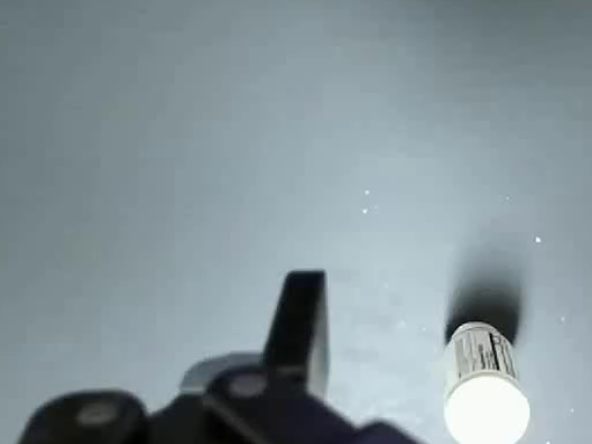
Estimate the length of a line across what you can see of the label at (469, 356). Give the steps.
True size ≈ 4.2 cm
Edges: (445, 360), (510, 350)
Size in the image = √((510 − 445)² + (360 − 350)²) = 66 px
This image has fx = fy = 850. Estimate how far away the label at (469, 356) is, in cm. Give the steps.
Depth = focal length × true size / size in the image = 850 × 4.2 / 66 = 54.1 cm
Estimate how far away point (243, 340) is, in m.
0.605
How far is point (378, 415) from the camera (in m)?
0.615
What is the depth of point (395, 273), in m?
0.592
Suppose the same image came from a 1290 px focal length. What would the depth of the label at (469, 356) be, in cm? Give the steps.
Depth = focal length × true size / size in the image = 1290 × 4.2 / 66 = 82.1 cm
